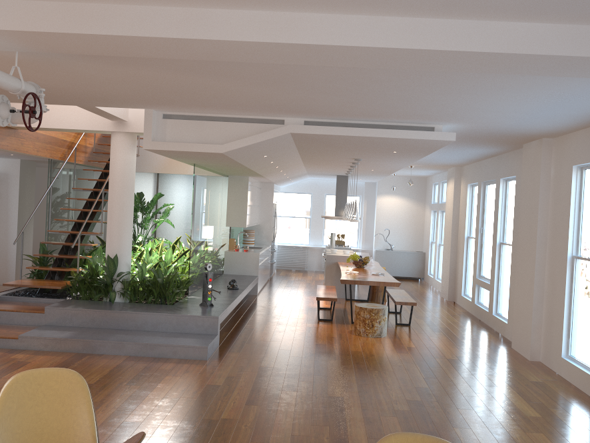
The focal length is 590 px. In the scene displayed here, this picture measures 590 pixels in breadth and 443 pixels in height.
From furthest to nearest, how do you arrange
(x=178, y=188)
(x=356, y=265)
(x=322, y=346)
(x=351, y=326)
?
(x=178, y=188) > (x=356, y=265) > (x=351, y=326) > (x=322, y=346)

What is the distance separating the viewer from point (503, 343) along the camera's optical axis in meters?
8.05

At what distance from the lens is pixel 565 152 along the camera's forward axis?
6.66 m

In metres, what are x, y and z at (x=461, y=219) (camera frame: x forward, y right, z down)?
(11.58, 3.28, -0.04)

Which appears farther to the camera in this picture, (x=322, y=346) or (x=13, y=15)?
(x=322, y=346)

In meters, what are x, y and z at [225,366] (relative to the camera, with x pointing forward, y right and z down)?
(6.24, -0.73, 1.53)

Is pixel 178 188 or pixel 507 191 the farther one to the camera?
pixel 178 188

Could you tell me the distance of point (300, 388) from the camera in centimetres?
560

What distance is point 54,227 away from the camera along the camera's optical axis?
9.60m

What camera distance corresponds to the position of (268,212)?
1384cm

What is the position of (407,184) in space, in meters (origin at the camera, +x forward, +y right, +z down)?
(15.72, 3.00, -0.98)

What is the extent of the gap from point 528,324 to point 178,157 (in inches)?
190

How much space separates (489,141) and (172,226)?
22.4 feet

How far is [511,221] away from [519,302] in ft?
5.44

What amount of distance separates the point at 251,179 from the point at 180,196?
1.54 meters

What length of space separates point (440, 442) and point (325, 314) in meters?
7.10

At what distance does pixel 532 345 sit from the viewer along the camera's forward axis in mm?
7116

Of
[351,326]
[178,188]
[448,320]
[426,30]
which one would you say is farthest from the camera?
[178,188]

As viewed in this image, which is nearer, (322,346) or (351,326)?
(322,346)

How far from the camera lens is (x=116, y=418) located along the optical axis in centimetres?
464

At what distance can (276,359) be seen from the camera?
6.64 metres

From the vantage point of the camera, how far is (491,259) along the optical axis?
9.67 m

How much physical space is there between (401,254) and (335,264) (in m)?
4.29
